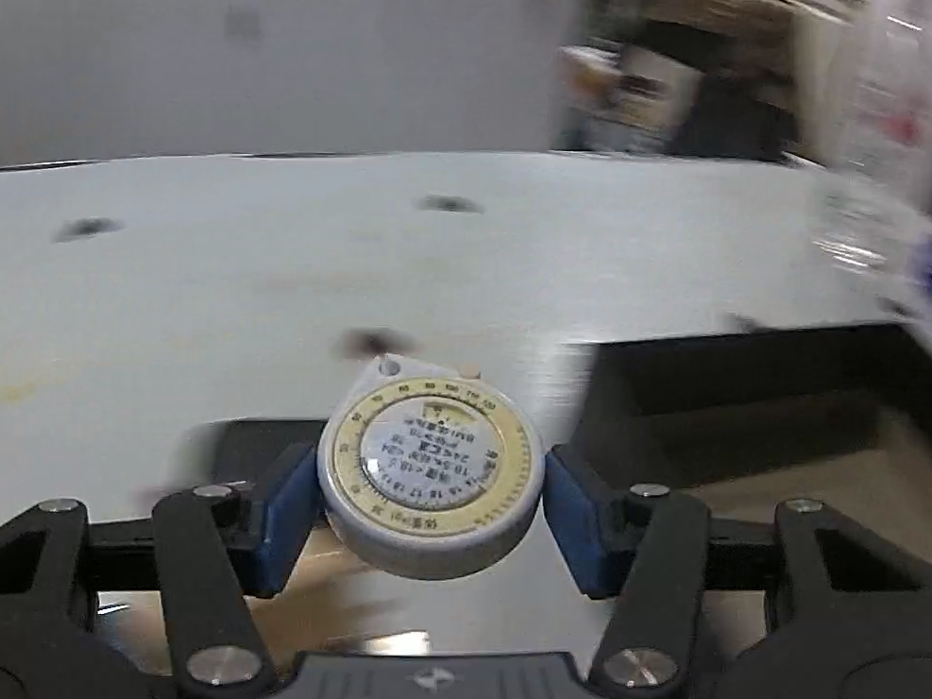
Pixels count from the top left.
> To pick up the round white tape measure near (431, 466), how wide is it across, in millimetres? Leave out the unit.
43
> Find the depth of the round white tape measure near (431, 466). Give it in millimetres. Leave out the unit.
130
